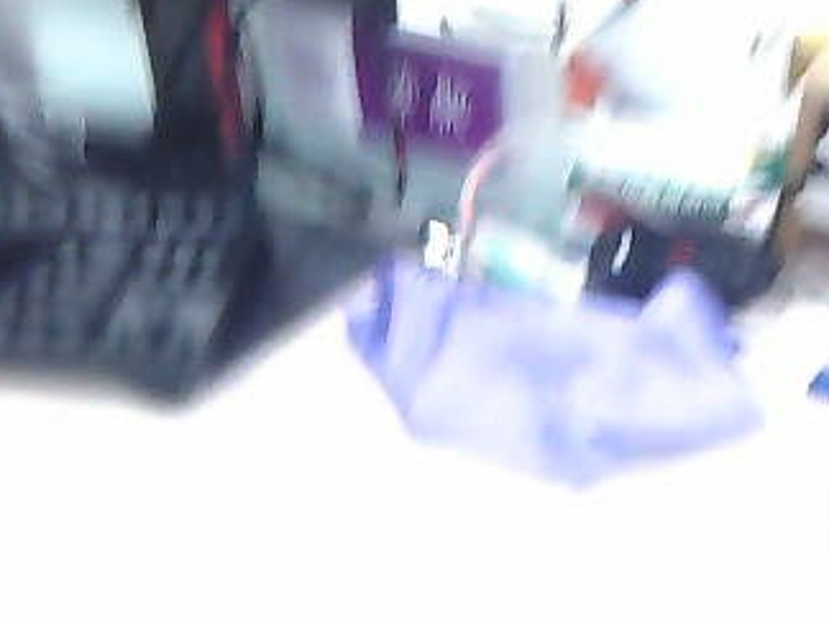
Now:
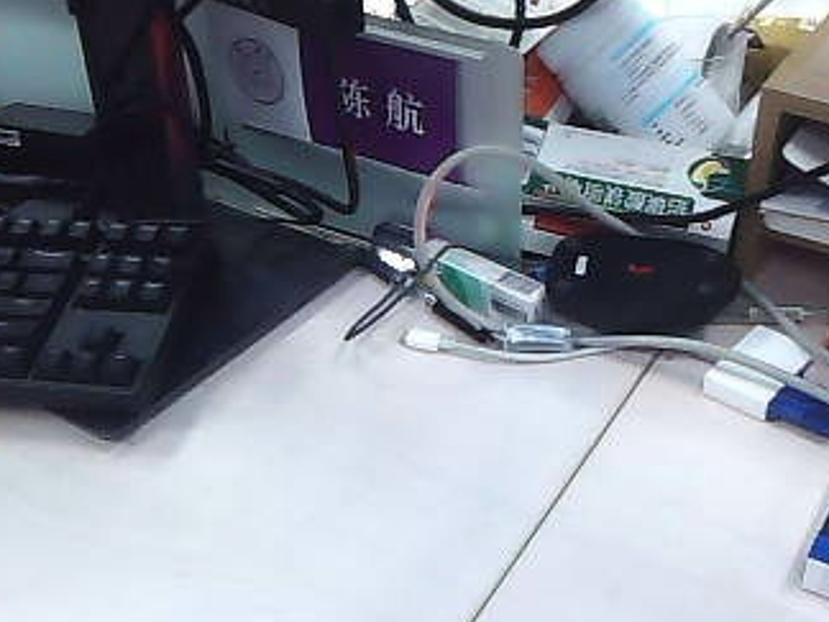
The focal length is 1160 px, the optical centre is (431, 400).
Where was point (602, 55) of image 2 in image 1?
[645, 47]
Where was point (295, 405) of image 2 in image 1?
[342, 384]
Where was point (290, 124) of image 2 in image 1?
[338, 120]
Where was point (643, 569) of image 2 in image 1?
[677, 541]
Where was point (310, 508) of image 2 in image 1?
[355, 479]
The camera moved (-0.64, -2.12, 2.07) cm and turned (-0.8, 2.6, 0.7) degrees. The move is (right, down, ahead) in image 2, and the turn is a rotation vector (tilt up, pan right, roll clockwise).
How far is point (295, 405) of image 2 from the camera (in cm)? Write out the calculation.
In image 1: (342, 384)
Lens distortion: small
With the camera's turn undone = (342, 384) rotated by (0.8, -2.6, -0.7) degrees = (289, 369)
Parallax in y = 369 − 405 = -36 px
Pixels from centre = 369 − 400 = -31 px
Depth = (focal length × move down − pixels from centre × move ahead) ÷ parallax = (1160 × (-2.12) − (-31) × 2.07) ÷ (-36) = (-2459.2 − (-64.17)) ÷ (-36) = -2395.03 ÷ (-36) = 66.5 cm
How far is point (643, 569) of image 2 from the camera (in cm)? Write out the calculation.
In image 1: (677, 541)
Lens distortion: small
With the camera's turn undone = (677, 541) rotated by (0.8, -2.6, -0.7) degrees = (624, 521)
Parallax in y = 521 − 569 = -48 px
Pixels from centre = 521 − 400 = 121 px
Depth = (focal length × move down − pixels from centre × move ahead) ÷ parallax = (1160 × (-2.12) − 121 × 2.07) ÷ (-48) = (-2459.2 − 250.47) ÷ (-48) = -2709.67 ÷ (-48) = 56.5 cm
